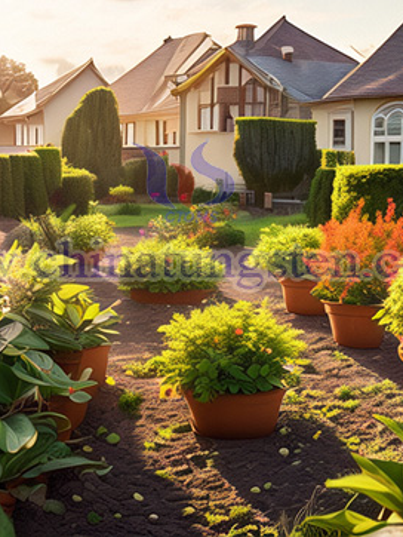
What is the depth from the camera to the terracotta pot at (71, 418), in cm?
363.9
